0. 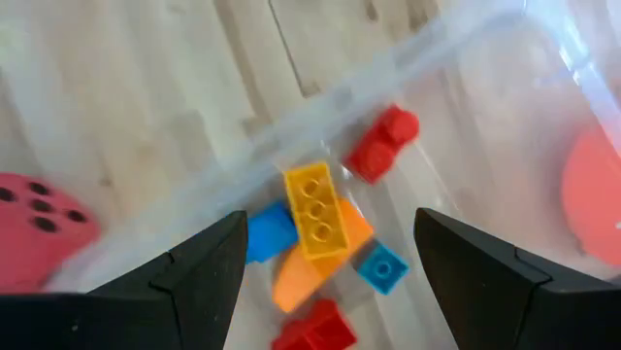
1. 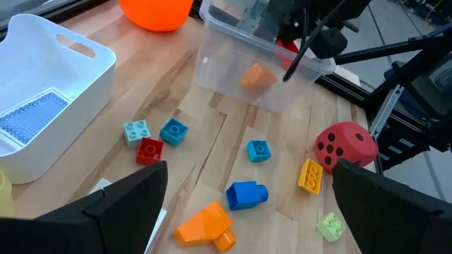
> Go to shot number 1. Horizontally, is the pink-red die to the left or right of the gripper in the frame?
right
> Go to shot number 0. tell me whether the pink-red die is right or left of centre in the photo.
left
